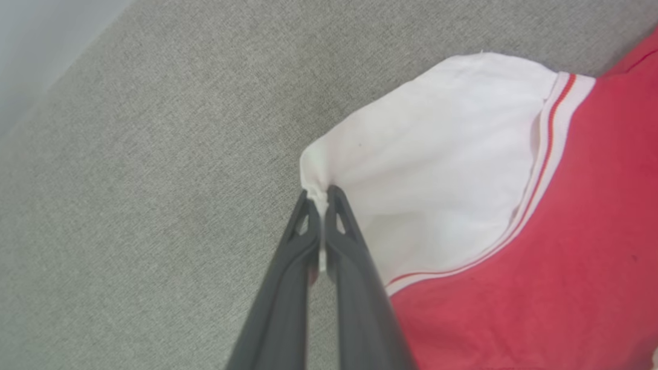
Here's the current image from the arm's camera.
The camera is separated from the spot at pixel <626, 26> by 14.7 centimetres.
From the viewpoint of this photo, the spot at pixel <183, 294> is 19.0 centimetres away.
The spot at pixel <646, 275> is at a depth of 15.2 centimetres.
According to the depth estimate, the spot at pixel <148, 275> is 19.3 centimetres from the camera.
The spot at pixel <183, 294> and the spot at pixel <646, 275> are 27.0 centimetres apart.
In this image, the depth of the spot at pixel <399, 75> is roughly 16.5 centimetres.
